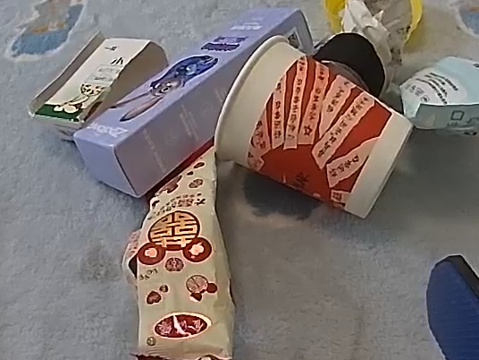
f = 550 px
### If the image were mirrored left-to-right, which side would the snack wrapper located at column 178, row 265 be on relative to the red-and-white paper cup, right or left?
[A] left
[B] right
B

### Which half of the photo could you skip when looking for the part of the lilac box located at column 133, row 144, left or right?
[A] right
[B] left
A

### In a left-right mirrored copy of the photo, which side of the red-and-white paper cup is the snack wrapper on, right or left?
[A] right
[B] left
A

